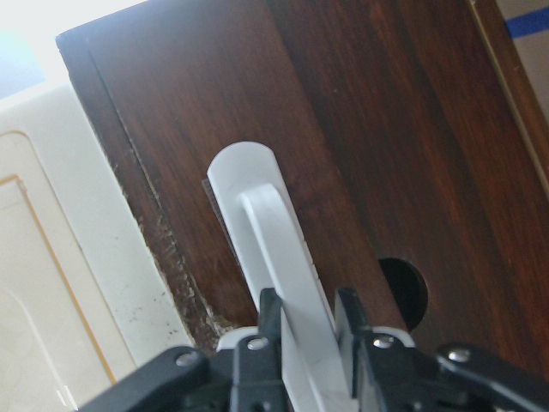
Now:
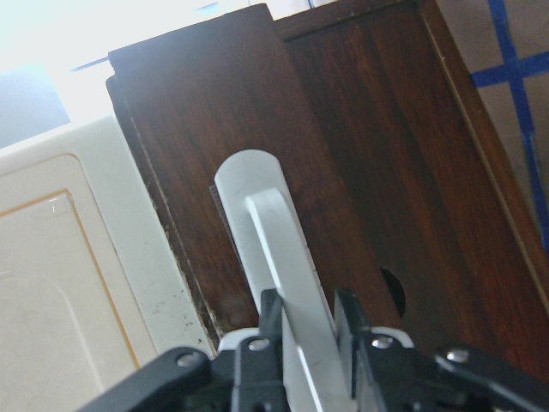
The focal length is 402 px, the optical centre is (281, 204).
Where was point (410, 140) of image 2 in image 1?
[433, 104]
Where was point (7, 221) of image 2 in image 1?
out of view
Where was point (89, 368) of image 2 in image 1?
[57, 387]
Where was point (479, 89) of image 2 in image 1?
[516, 40]
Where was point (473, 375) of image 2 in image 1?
on the gripper
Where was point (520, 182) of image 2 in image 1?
out of view
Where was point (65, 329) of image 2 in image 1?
[26, 343]
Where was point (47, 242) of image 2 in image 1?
out of view
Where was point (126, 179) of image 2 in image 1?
[89, 161]
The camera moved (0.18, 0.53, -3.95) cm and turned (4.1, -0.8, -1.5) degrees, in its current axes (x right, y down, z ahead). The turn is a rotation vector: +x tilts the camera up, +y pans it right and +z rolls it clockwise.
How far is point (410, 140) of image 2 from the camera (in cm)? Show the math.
Match in image 1: (433, 104)
Lens distortion: small
With the camera's turn undone = (433, 104) rotated by (-4.1, 0.8, 1.5) degrees = (439, 138)
Parallax in x = 439 - 410 = 29 px
Pixels from centre = 439 - 281 = 158 px
Depth = (focal length * move right - pixels from centre * move ahead) / parallax = (402 * 0.18 - 158 * (-3.95)) / 29 = (72.36 - (-624.1)) / 29 = 696.46 / 29 = 24.0 cm
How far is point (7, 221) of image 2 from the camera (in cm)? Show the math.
Match in image 1: out of view, so can't triangulate
Estimated depth ≈ 21.7 cm
